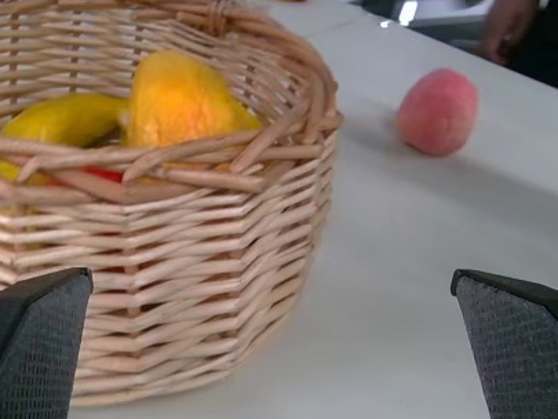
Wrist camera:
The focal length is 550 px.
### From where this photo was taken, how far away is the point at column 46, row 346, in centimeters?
Around 7.6 cm.

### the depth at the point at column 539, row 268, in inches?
The depth is 13.6 in.

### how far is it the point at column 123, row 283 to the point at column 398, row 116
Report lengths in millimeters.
Around 329 mm.

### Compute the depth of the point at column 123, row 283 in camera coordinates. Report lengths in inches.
I'd say 6.4 in.

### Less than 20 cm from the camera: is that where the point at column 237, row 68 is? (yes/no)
no

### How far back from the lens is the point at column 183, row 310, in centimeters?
The camera is 18.2 cm from the point at column 183, row 310.

